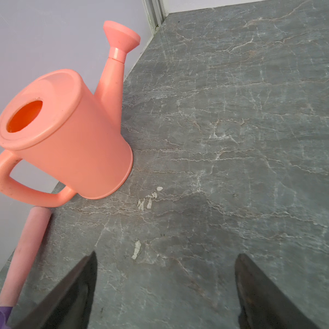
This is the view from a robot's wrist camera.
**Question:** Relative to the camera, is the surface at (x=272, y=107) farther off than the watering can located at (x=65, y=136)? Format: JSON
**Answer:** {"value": true}

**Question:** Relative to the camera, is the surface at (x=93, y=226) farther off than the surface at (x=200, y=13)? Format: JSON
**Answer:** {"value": false}

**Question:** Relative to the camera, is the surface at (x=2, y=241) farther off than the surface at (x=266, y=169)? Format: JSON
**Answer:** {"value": true}

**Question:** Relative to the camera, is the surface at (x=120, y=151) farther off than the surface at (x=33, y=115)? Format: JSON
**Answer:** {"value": true}

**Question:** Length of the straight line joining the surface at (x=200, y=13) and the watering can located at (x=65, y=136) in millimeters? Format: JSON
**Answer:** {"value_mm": 414}

